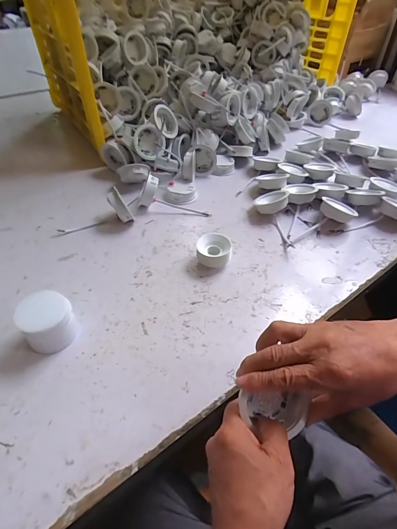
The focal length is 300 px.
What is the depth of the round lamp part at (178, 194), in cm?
64.8
